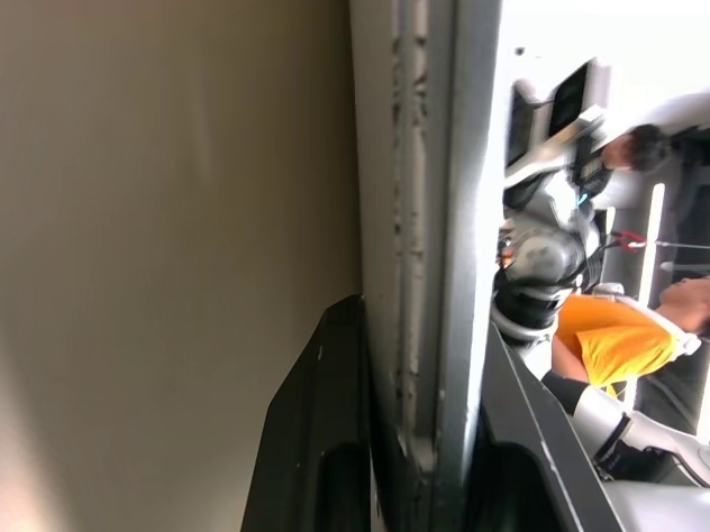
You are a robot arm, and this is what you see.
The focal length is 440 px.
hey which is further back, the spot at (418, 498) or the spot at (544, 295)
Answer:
The spot at (544, 295) is the farther one.
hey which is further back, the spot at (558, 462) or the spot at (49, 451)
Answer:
The spot at (49, 451) is the farther one.
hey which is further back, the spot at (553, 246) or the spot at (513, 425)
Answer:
The spot at (553, 246) is the farther one.
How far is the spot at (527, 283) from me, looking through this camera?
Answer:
About 34.9 centimetres.
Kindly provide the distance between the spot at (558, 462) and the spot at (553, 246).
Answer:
I get 29.6 centimetres.
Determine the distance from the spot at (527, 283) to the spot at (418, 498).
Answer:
Just about 31.6 centimetres.
